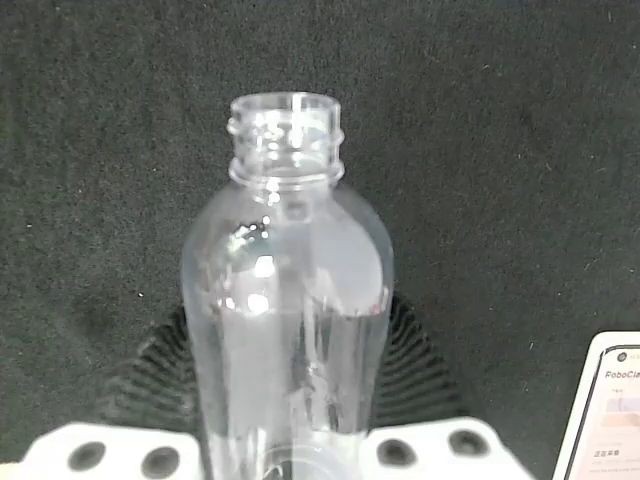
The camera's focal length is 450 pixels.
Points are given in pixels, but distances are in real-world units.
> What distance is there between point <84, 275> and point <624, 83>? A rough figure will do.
My estimate is 9 inches.
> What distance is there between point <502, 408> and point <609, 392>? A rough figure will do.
My estimate is 2 inches.
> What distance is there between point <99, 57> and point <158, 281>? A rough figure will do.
My estimate is 3 inches.
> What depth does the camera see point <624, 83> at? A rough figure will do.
Roughly 8 inches from the viewpoint.
